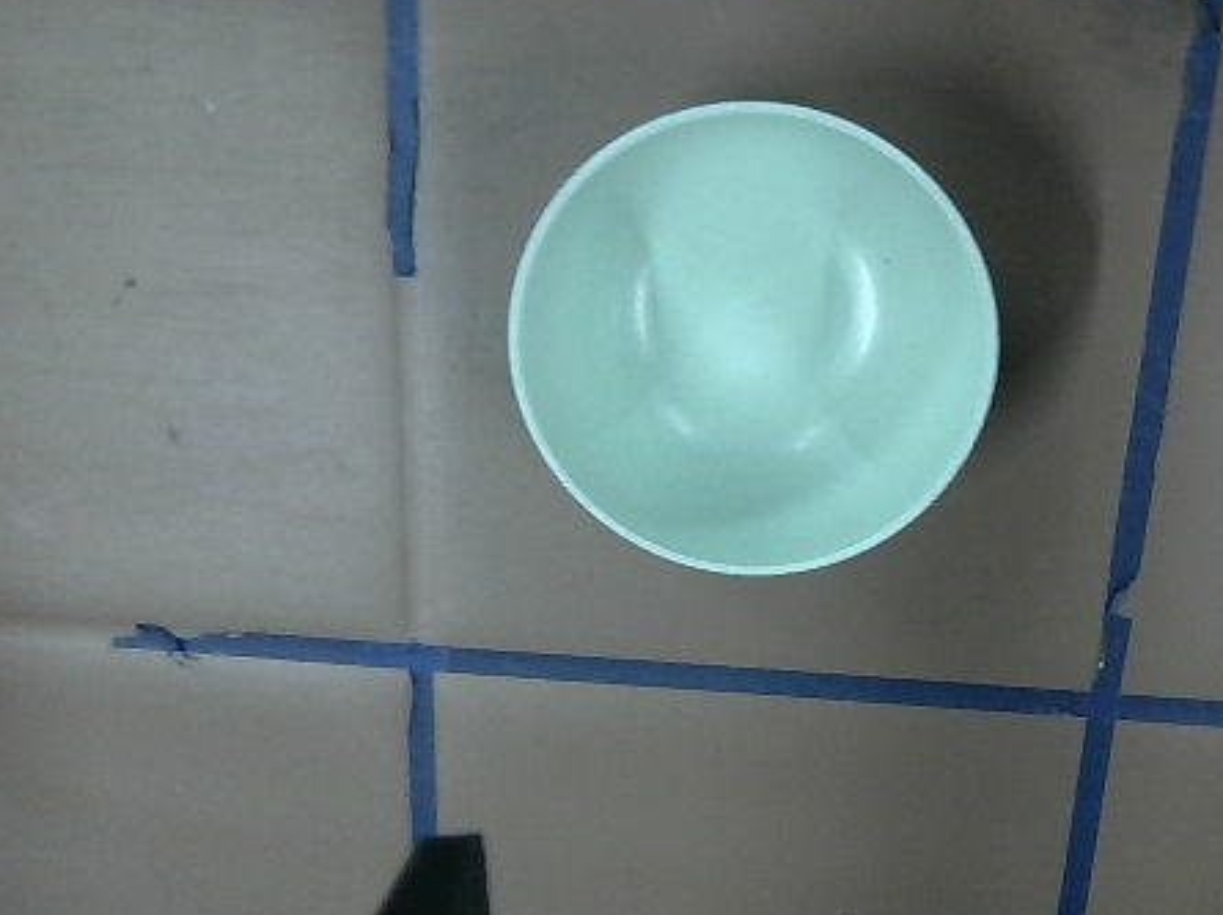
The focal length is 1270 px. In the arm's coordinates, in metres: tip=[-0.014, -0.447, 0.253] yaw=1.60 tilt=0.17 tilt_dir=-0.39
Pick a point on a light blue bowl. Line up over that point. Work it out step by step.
Light blue bowl: at (754, 317)
Going straight down, the gripper lands at: (869, 397)
Error right in the image ≈ -0.036 m
Error up in the image ≈ 0.023 m
Image right, in the arm's axes = (cos(yaw), sin(yaw)) = (cos(1.60), sin(1.60)) = (-0.029, 1.000)
Image up, in the arm's axes = (-sin(yaw), cos(yaw)) = (-1.000, -0.029)
Move = error right × image right + error up × image up = -0.036 × (-0.029, 1.000) + 0.023 × (-1.000, -0.029) = (-0.022, -0.037) m
Target = tip + move = (-0.014, -0.447) + (-0.022, -0.037) = (-0.036, -0.484) m
Length of the move = √((-0.022)² + (-0.037)²) = 0.043 m
Lined up before the move (within 0.02 m)? 0.043 ≥ 0.02, so no
